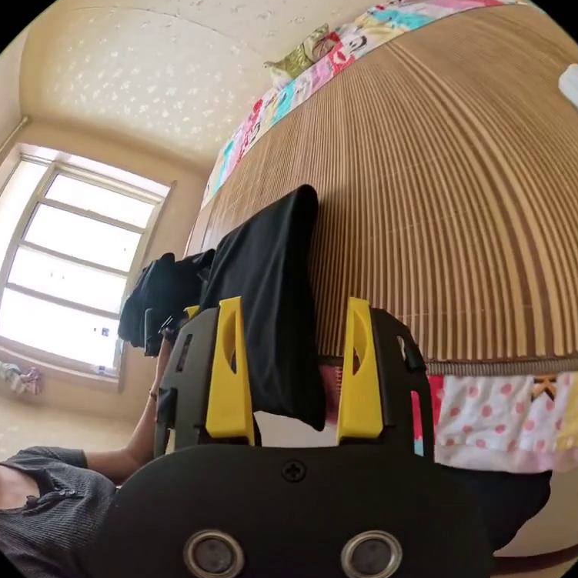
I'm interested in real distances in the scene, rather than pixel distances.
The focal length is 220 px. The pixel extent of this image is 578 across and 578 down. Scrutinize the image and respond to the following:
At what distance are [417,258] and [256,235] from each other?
0.272 meters

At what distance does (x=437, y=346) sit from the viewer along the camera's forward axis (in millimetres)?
170

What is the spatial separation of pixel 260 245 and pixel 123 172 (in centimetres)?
229.1

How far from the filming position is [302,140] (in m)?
0.531

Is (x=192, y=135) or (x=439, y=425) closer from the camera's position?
(x=439, y=425)

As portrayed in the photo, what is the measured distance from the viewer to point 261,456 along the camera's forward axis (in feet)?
0.146

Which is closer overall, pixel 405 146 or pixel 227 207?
pixel 405 146

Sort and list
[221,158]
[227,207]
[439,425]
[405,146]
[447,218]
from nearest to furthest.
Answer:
[439,425]
[447,218]
[405,146]
[227,207]
[221,158]

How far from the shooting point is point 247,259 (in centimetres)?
38.8

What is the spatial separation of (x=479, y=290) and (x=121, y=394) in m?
2.209

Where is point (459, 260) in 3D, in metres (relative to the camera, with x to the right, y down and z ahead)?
(0.170, -0.032, 0.178)

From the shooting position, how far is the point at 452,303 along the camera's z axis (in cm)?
17.2

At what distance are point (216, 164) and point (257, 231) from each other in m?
1.673

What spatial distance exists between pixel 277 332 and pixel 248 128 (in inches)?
56.01

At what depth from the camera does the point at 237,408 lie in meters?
0.063

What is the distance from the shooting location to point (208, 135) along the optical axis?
5.278ft

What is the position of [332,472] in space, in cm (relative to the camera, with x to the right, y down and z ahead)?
(1.0, 4.4, 4.0)

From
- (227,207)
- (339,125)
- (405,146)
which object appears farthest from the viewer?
(227,207)

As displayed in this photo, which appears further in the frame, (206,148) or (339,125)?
(206,148)

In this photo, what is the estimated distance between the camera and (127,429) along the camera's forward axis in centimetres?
121.2

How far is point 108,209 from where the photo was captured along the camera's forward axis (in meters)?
1.686

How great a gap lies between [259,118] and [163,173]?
4.380 feet

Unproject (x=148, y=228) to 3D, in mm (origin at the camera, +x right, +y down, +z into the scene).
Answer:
(-1367, -602, 1834)
